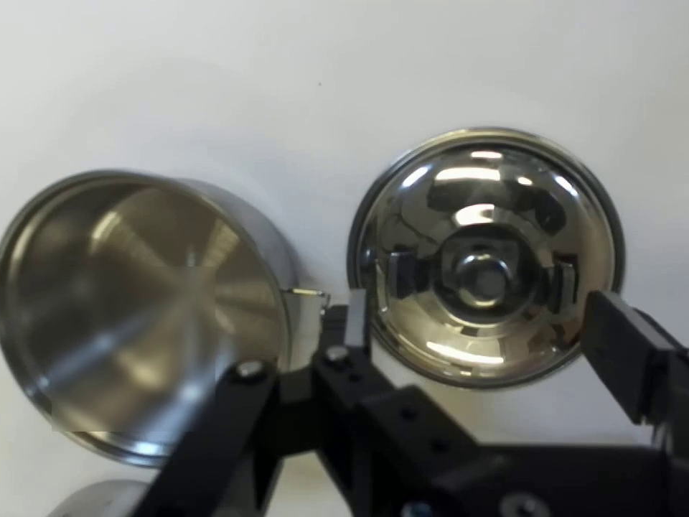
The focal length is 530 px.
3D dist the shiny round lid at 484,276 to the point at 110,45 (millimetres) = 158
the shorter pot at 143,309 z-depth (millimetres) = 198
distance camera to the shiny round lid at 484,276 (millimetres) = 181
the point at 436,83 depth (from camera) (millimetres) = 176
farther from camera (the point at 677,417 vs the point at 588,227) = point at 588,227
